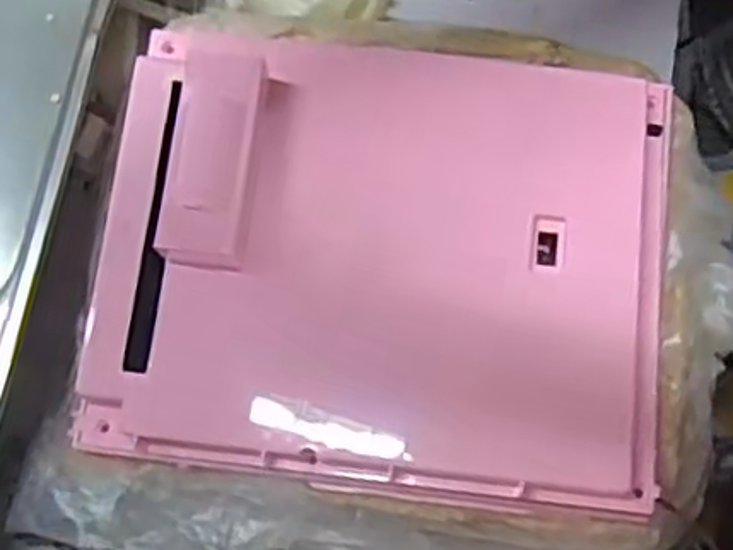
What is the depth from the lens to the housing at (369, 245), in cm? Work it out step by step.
Edge pixels: (92, 283), (661, 279)
Real size parallel to the image plane ≈ 15.8 cm
Apparent size = sqrt((661 - 92)^2 + (283 - 279)^2) = 569 px
Focal length ≈ 1010 px
Depth = focal length * real size / apparent size = 1010 * 15.8 / 569 = 28.0 cm
